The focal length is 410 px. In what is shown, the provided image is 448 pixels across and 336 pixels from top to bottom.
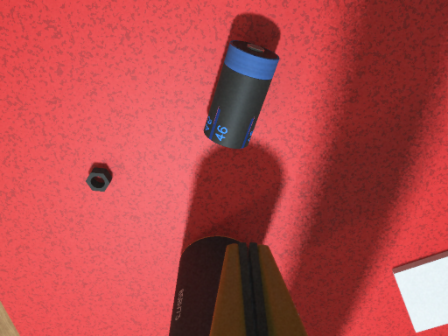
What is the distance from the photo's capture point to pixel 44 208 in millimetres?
268

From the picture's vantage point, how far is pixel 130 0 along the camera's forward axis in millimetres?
206

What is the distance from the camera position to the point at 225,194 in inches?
10.32

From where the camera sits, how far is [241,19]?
0.210 m

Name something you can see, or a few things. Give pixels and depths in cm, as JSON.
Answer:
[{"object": "battery", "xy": [240, 94], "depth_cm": 20.3}, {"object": "nut", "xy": [96, 184], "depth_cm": 25.5}]

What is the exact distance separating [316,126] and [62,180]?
0.520ft

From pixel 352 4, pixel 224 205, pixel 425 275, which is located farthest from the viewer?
pixel 425 275

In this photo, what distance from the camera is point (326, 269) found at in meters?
0.292

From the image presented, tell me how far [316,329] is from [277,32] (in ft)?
0.751

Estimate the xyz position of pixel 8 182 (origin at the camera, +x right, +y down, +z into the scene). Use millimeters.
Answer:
(-135, 9, 259)

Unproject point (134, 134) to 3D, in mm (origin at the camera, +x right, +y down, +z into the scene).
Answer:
(-53, -20, 242)

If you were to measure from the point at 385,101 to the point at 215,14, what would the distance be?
0.106 meters

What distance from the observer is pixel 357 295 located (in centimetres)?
30.5

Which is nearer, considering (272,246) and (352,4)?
(352,4)

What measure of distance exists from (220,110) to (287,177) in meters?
0.071

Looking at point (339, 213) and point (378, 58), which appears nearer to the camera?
point (378, 58)

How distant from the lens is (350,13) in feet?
0.684

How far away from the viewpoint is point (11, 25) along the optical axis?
212mm
